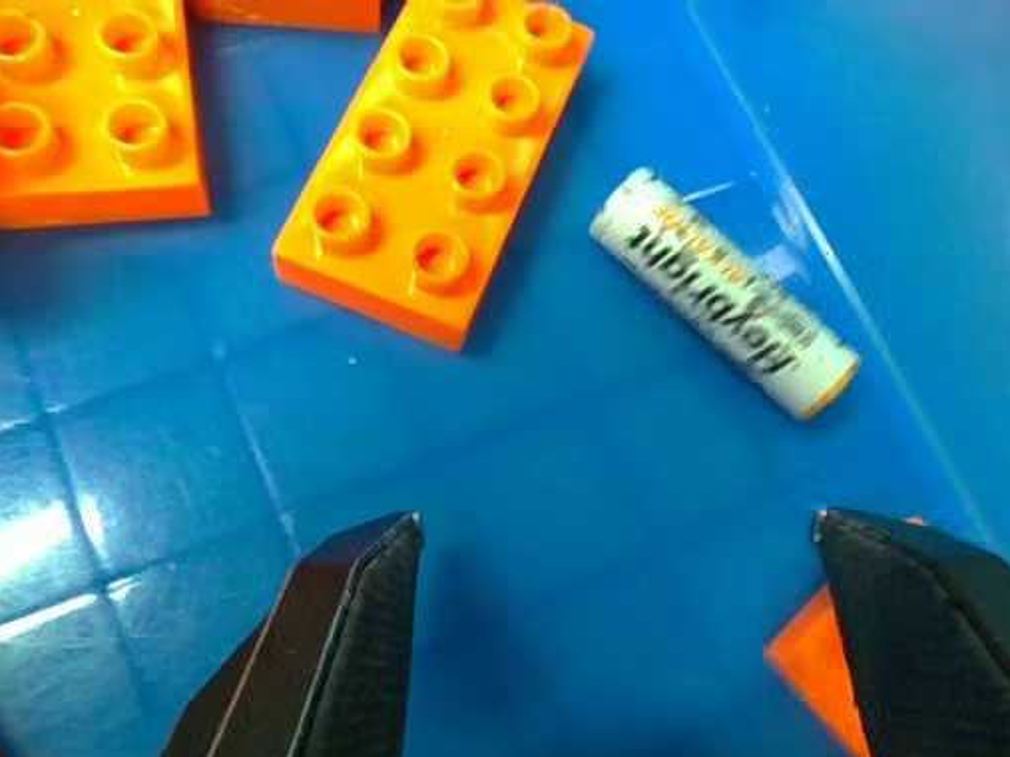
Query: Whats the length of the battery
[millimetres] A rough figure will do.
Result: 47 mm
Query: What's the actual width across the battery? [millimetres] A rough figure will do.
Result: 13 mm
Query: From where this photo was taken, how far away is the battery? [millimetres] A rough figure will do.
Result: 121 mm
